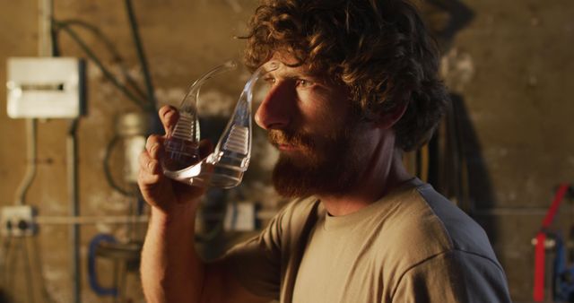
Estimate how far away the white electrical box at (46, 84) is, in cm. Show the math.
Opposite edges: (6, 87), (86, 87)
Real size ≈ 36.1 cm
Size in the image = 86 - 6 = 80 px
Focal length ≈ 530 px
Depth = focal length × real size / size in the image = 530 × 36.1 / 80 = 239.2 cm
